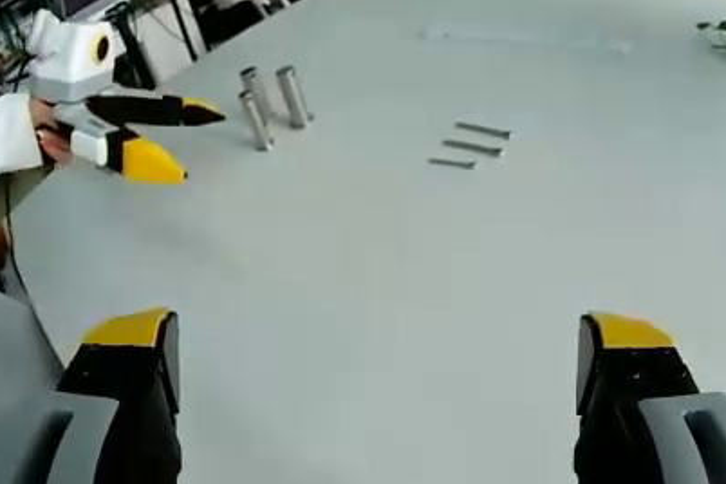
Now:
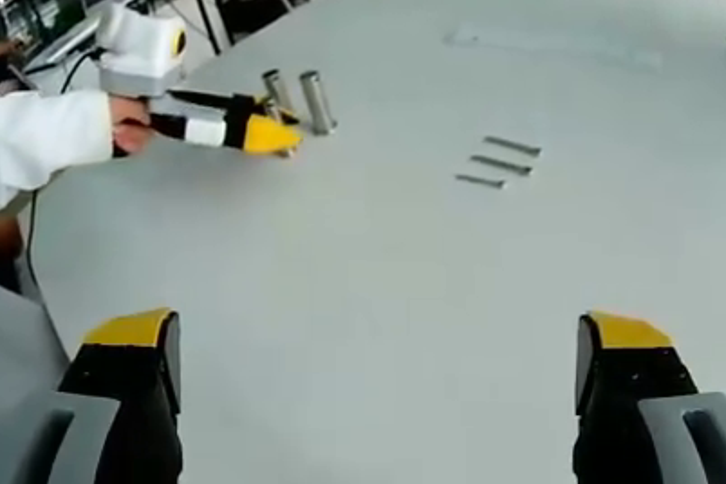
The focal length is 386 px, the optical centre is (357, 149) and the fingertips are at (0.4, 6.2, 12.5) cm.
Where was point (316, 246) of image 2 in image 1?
[296, 232]
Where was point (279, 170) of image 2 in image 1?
[258, 163]
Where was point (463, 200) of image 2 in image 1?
[435, 185]
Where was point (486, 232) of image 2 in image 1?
[459, 211]
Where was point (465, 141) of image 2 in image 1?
[436, 128]
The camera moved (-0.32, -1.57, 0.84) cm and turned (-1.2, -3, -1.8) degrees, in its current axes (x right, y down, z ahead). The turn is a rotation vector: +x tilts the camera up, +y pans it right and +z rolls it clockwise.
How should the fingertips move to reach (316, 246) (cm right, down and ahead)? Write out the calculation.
In image 1: (296, 232)
Lens distortion: small
Without the rotation = (296, 232) rotated by (1.2, 3, 1.8) degrees = (314, 221)
Parallax in y = 221 - 246 = -25 px
Pixels from centre = 221 - 149 = 72 px
Depth = (focal length * move down - pixels from centre * move ahead) / parallax = (386 * (-1.57) - 72 * 0.84) / (-25) = (-606.02 - 60.48) / (-25) = -666.5 / (-25) = 26.7 cm
Right of the camera = (x - centre x) * depth / focal length = (316 - 357) * 26.7 / 386 = -2.8 cm
Down from the camera = (y - centre y) * depth / focal length = (246 - 149) * 26.7 / 386 = 6.7 cm
From the fingertips = (right, down, depth) - fingertips = (-2.8, 6.7, 26.7) - (0.4, 6.2, 12.5) = (-3.2, 0.5, 14.2) cm
Would the fingertips close on that exact spot? no
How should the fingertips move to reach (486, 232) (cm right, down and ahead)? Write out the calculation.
In image 1: (459, 211)
Lens distortion: too large to triangulate
Depth ~ 24.7 cm
Right of the camera ~ 8.7 cm
Down from the camera ~ 5.6 cm
From the fingertips = (right, down, depth) - fingertips = (8.7, 5.6, 24.7) - (0.4, 6.2, 12.5) = (8.3, -0.6, 12.2) cm
Would the fingertips close on that exact spot? no
